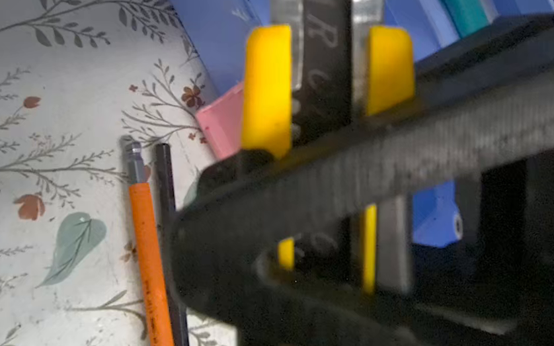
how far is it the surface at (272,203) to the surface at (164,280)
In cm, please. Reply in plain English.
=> The segment joining the surface at (272,203) and the surface at (164,280) has a length of 18.2 centimetres.
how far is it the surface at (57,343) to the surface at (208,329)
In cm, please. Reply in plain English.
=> The segment joining the surface at (57,343) and the surface at (208,329) has a length of 7.0 centimetres.
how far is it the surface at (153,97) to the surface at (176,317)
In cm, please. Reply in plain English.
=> The segment joining the surface at (153,97) and the surface at (176,317) has a length of 11.1 centimetres.
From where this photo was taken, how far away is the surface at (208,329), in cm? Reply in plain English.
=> The z-distance from the camera to the surface at (208,329) is 25.3 centimetres.
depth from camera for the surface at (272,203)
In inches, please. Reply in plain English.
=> The surface at (272,203) lies at roughly 2.7 inches from the camera.
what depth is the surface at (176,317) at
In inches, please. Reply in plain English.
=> Along the camera's viewing axis, the surface at (176,317) is 9.4 inches out.
